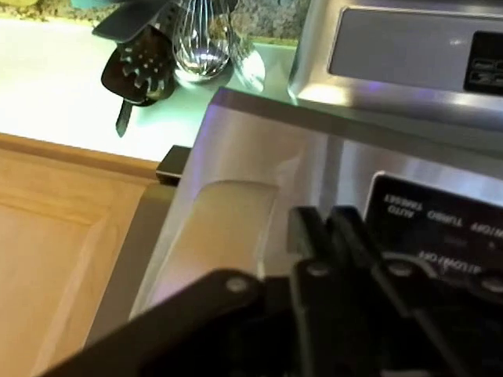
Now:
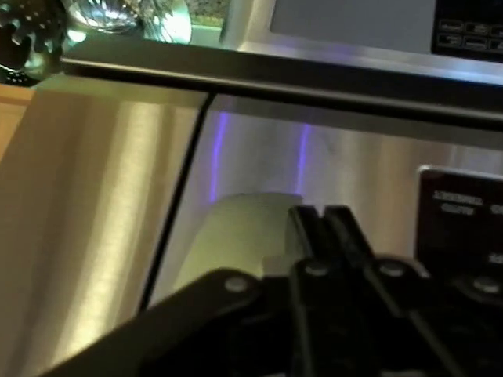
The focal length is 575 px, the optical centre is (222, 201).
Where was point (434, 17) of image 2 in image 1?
[469, 56]
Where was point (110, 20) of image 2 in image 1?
[206, 61]
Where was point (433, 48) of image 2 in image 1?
[465, 85]
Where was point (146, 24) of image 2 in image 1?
[233, 62]
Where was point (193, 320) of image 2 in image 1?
on the gripper
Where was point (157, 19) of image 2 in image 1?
[240, 59]
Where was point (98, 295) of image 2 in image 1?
hidden
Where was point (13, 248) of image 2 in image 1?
[130, 290]
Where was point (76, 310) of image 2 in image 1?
hidden
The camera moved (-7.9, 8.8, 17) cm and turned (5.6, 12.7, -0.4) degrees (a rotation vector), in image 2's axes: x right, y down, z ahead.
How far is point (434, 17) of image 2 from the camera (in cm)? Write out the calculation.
Match in image 1: (469, 56)
Lens distortion: small
Without the rotation = (469, 56) rotated by (-5.6, -12.7, 0.4) degrees = (327, 123)
Parallax in x = 327 - 434 = -107 px
Pixels from centre = 327 - 222 = 105 px
Depth = (focal length * move right - pixels from centre * move ahead) / parallax = (575 * (-7.9) - 105 * 17) / (-107) = (-4542.5 - 1785) / (-107) = -6327.5 / (-107) = 59.1 cm
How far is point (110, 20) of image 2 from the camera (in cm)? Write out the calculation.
Match in image 1: (206, 61)
Lens distortion: small
Without the rotation = (206, 61) rotated by (-5.6, -12.7, 0.4) degrees = (78, 116)
Parallax in y = 116 - 20 = 96 px
Pixels from centre = 116 - 201 = -85 px
Depth = (focal length * move down - pixels from centre * move ahead) / parallax = (575 * 8.8 - (-85) * 17) / 96 = (5060 - (-1445)) / 96 = 6505 / 96 = 67.8 cm
